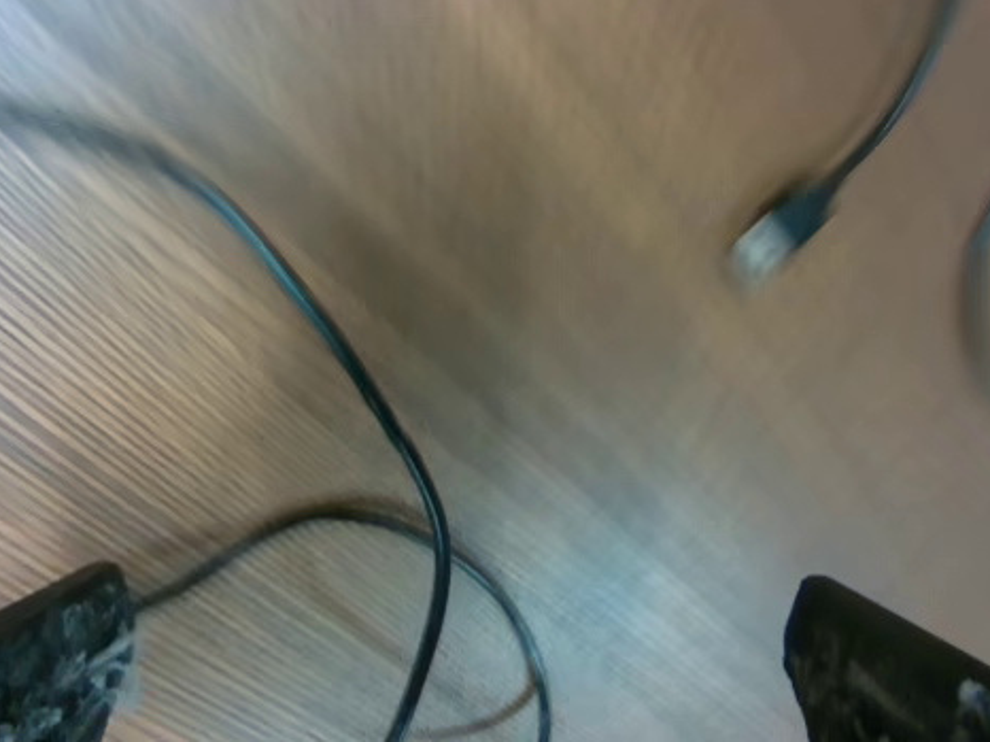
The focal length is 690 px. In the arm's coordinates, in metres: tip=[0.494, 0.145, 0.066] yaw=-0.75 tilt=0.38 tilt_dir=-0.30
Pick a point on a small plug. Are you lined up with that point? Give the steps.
Small plug: at (795, 217)
Where the gripper would land: (355, 409)
Error right in the image ≈ 0.125 m
Error up in the image ≈ 0.044 m
Image right, in the arm's axes = (cos(yaw), sin(yaw)) = (cos(-0.75), sin(-0.75)) = (0.732, -0.682)
Image up, in the arm's axes = (-sin(yaw), cos(yaw)) = (0.682, 0.732)
Move = error right × image right + error up × image up = 0.125 × (0.732, -0.682) + 0.044 × (0.682, 0.732) = (0.122, -0.053) m
Target = tip + move = (0.494, 0.145) + (0.122, -0.053) = (0.616, 0.092) m
Length of the move = √(0.122² + (-0.053)²) = 0.133 m
Lined up (within 0.02 m)? 0.133 ≥ 0.02, so no
